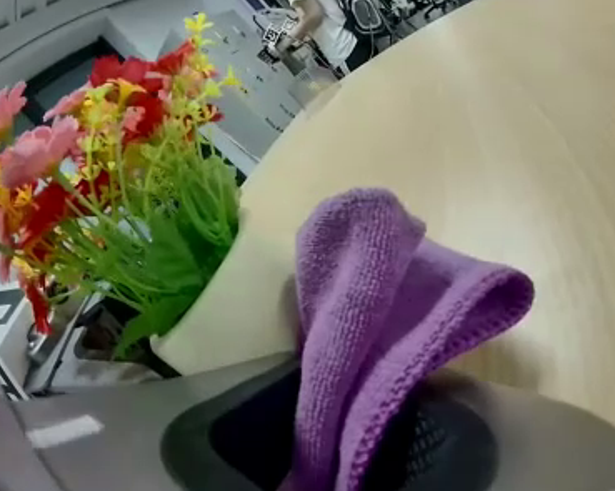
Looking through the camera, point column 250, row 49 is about 2.01 meters away.
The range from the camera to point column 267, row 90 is 2.07 meters.
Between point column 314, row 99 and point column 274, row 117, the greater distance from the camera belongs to point column 274, row 117.
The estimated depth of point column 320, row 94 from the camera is 0.66 meters.
